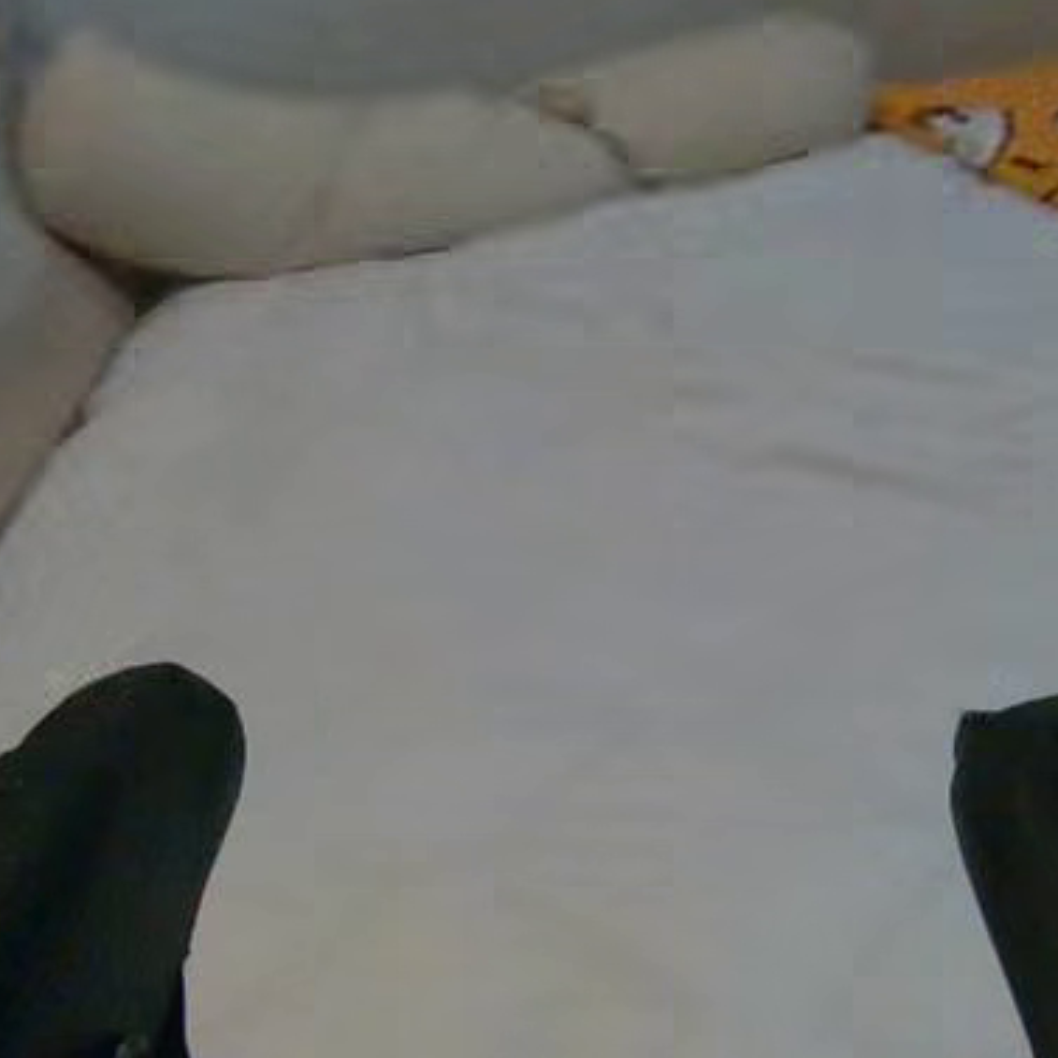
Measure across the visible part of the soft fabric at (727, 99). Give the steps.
Real span: about 24.7 cm
Opposite edges: (596, 132), (868, 64)
Apparent span = sqrt((868 - 596)^2 + (132 - 64)^2) = 280 px
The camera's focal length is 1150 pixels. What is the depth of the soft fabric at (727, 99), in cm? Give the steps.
Distance from the camera = focal length * real span / apparent span = 1150 * 24.7 / 280 = 101.4 cm
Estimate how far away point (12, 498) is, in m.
0.669
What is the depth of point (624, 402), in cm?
63.8
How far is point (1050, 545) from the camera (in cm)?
46.7
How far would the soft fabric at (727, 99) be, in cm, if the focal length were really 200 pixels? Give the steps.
Distance from the camera = focal length * real span / apparent span = 200 * 24.7 / 280 = 17.6 cm
